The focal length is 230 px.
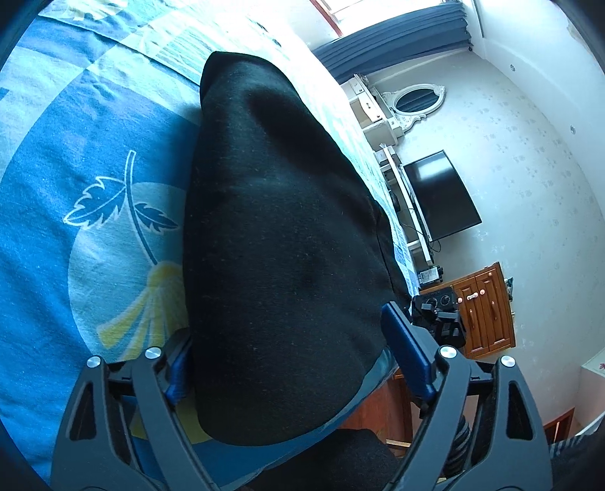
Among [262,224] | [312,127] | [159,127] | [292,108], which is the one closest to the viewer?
[262,224]

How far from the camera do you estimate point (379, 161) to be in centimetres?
222.3

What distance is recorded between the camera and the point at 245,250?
86 mm

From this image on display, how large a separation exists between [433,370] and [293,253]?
80mm

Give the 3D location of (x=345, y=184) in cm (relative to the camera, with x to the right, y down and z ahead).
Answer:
(4.3, -5.9, 22.2)

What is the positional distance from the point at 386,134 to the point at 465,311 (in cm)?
194.0

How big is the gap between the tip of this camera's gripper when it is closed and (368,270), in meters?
0.102

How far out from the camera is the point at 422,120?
7.332 feet

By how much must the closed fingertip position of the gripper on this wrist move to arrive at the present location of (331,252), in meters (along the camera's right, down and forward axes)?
(0.020, -0.029, 0.025)

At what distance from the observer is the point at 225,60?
12.1 centimetres

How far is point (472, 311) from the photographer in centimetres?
128.2

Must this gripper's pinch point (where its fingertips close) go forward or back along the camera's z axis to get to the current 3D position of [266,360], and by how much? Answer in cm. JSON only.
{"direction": "back", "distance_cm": 5.5}

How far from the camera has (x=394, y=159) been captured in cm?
216.3

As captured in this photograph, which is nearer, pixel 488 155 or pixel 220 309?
pixel 220 309

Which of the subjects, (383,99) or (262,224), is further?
(383,99)

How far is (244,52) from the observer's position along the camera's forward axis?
0.272m

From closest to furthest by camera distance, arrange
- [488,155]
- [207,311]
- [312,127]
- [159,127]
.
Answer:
1. [207,311]
2. [159,127]
3. [312,127]
4. [488,155]

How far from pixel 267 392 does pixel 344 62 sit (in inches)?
131.24

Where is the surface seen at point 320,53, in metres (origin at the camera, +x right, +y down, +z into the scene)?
(0.234, -2.373, 2.162)

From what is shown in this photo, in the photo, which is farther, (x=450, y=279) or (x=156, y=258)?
(x=450, y=279)

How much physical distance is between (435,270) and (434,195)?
668 mm

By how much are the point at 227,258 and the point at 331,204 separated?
0.417 ft

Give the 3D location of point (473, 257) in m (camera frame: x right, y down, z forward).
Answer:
(1.539, 0.121, 1.663)

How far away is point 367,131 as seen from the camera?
7.161 ft

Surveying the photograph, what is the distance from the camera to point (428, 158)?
1.929 metres

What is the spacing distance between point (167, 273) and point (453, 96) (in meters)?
3.316

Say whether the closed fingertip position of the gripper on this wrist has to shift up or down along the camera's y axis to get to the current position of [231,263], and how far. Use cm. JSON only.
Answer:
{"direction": "up", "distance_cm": 2.8}
